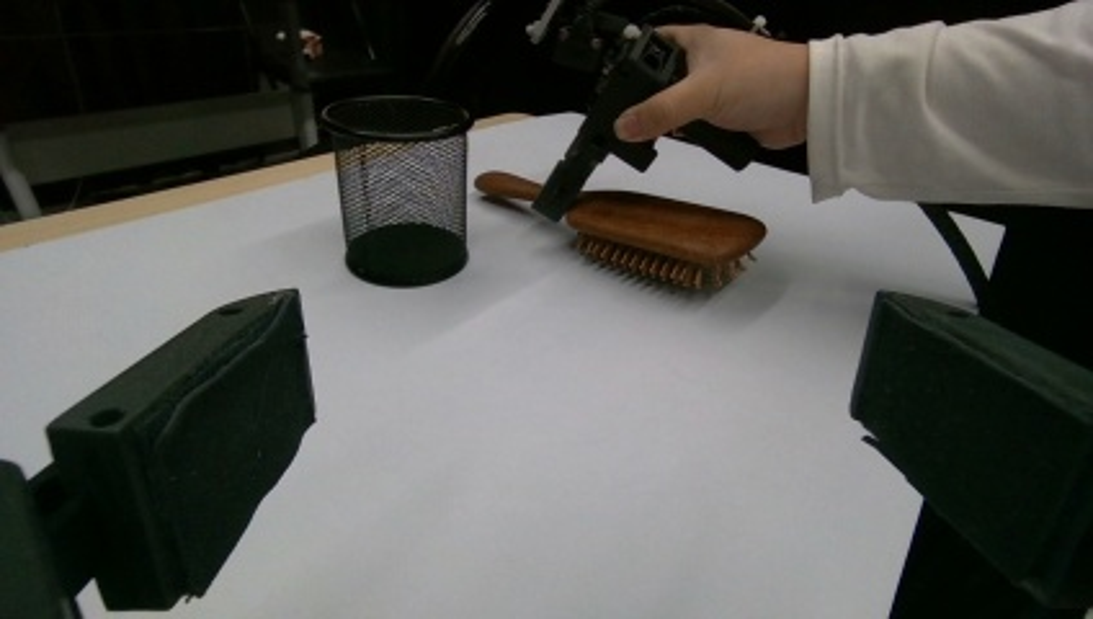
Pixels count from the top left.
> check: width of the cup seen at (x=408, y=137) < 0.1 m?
Yes
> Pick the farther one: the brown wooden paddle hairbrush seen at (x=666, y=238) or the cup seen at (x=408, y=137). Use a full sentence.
Of the pair the brown wooden paddle hairbrush seen at (x=666, y=238) and the cup seen at (x=408, y=137), the one farther out is the brown wooden paddle hairbrush.
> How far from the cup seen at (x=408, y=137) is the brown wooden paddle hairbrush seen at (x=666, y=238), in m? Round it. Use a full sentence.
The brown wooden paddle hairbrush seen at (x=666, y=238) and the cup seen at (x=408, y=137) sit about 0.17 m from each other.
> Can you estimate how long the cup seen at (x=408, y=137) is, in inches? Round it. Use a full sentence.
Tip to tip, the cup seen at (x=408, y=137) measures about 5 in.
